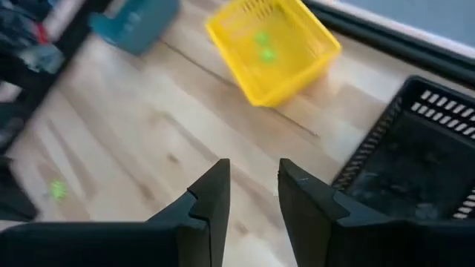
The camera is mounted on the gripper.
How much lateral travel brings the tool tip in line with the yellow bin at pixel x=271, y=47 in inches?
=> Right 1.5 inches.
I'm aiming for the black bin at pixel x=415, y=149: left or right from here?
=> Right.
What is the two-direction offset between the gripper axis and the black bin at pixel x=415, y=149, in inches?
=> Right 7.0 inches; down 1.9 inches.
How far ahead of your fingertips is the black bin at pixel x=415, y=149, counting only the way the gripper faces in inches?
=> Roughly 5.3 inches.
